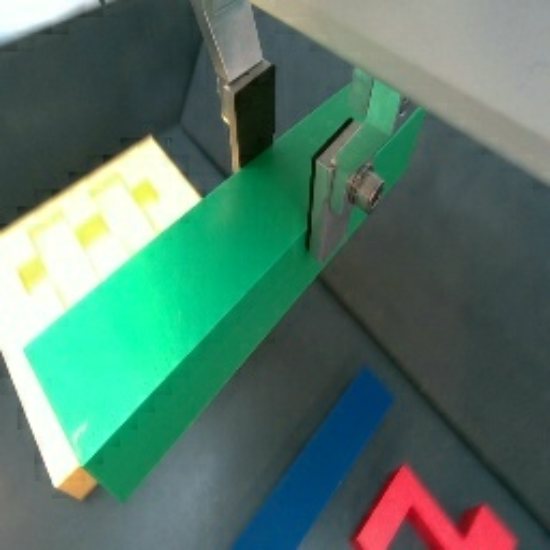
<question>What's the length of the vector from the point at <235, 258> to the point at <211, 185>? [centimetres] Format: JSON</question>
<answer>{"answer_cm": 36.9}</answer>
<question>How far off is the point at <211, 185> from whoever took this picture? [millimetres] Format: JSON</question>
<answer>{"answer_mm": 489}</answer>
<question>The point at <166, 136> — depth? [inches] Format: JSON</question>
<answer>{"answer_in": 21.0}</answer>
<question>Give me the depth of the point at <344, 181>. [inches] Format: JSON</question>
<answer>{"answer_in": 4.8}</answer>
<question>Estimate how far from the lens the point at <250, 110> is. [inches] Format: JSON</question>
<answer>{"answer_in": 6.2}</answer>
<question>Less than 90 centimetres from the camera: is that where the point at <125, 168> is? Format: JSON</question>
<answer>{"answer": true}</answer>
